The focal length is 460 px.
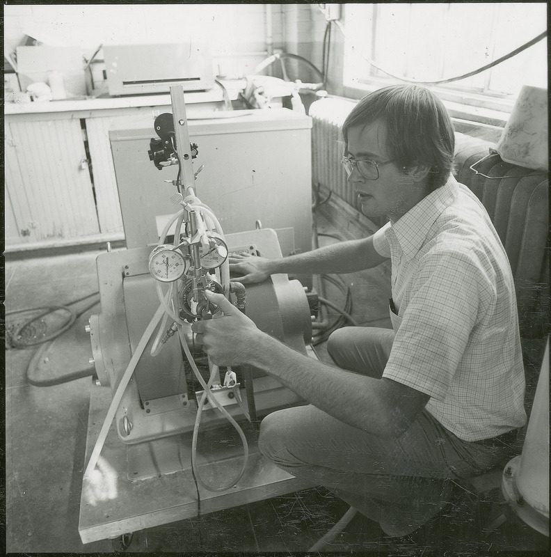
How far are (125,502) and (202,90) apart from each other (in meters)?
1.34

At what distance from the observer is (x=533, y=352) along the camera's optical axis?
1115 millimetres

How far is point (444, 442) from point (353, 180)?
0.62m

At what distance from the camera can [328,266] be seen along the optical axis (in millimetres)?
1468

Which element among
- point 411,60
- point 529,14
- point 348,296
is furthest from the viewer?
point 348,296

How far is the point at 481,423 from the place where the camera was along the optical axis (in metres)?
1.00

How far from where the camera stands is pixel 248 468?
1.23 m

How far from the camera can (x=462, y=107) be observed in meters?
1.28

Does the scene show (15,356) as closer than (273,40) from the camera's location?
No

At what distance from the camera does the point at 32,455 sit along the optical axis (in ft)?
5.05

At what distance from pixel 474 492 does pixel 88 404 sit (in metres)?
1.37

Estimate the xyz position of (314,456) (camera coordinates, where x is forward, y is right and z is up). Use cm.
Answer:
(112, 9, -43)

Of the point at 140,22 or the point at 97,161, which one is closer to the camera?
the point at 140,22

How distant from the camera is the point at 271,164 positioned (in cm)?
178

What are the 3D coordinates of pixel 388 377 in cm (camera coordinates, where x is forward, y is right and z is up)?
(85, 21, -18)

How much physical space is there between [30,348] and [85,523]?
1.18 m

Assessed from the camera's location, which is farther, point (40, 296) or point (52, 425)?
point (40, 296)

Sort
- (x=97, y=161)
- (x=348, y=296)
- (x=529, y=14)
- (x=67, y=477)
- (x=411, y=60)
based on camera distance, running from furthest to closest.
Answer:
(x=97, y=161)
(x=348, y=296)
(x=67, y=477)
(x=411, y=60)
(x=529, y=14)

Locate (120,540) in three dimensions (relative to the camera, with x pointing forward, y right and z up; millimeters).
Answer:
(1240, -417, -702)

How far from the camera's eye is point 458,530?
3.68 feet

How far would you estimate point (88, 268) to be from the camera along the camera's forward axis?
8.64 feet

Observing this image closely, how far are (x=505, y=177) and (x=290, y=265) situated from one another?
0.62m

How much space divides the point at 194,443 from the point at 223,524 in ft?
1.02
